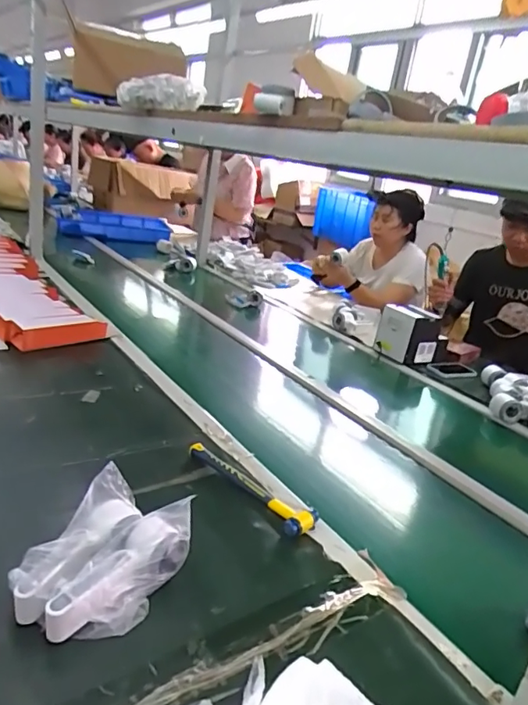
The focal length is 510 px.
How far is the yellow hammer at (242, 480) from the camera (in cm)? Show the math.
Edges: (189, 454), (313, 528)
Real span parallel to the image plane ≈ 22.1 cm
Span in pixels = √((313 - 189)² + (528 - 454)²) = 144 px
Depth = focal length × real span / span in pixels = 510 × 22.1 / 144 = 78.3 cm
